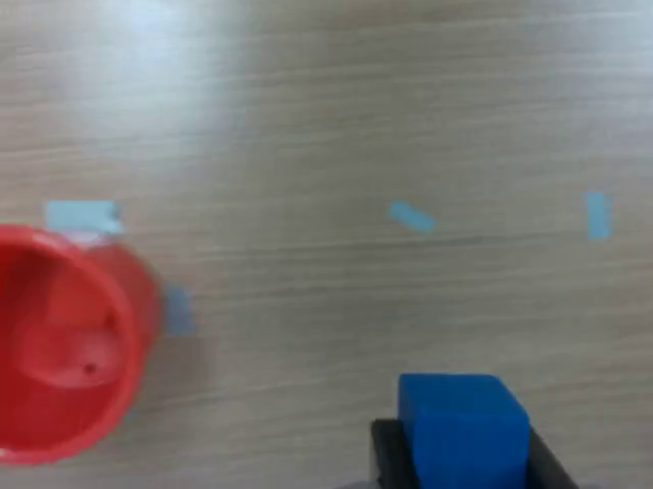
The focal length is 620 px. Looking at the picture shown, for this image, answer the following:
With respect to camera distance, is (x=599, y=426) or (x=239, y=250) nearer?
(x=239, y=250)

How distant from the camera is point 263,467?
32.8cm

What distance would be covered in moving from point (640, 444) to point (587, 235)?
0.117m

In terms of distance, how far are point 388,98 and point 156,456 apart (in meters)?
0.217

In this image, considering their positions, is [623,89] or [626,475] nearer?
[623,89]

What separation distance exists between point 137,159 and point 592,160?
22.2 cm

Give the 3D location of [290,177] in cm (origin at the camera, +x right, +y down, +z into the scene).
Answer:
(-1.7, -3.4, 30.6)

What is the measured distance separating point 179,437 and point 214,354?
0.048m

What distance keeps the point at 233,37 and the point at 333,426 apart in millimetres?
201

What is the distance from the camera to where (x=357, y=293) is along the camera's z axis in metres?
0.316

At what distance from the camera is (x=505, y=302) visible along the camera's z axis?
12.57 inches

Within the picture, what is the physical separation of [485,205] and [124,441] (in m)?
0.219

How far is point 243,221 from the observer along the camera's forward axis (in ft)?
1.012

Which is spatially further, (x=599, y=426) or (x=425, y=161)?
(x=599, y=426)

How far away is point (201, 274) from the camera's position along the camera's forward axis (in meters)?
0.312

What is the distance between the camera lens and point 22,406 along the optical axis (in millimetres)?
283

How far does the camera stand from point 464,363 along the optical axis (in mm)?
323

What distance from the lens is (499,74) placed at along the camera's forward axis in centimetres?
30.3

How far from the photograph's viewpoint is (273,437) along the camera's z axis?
0.326 m

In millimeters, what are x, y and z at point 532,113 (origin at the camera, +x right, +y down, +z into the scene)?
(101, -65, 306)

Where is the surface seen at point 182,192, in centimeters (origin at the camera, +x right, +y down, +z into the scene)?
(-7.0, -2.7, 30.5)
